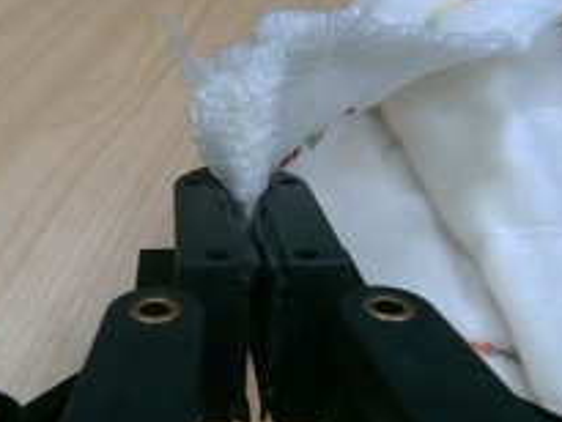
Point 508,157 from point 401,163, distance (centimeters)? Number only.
3.5

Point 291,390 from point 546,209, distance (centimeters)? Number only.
12.9

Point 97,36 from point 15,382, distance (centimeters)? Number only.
15.1

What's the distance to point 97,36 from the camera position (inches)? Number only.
9.6

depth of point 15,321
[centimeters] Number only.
16.4

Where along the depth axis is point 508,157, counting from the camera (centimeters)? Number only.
19.7

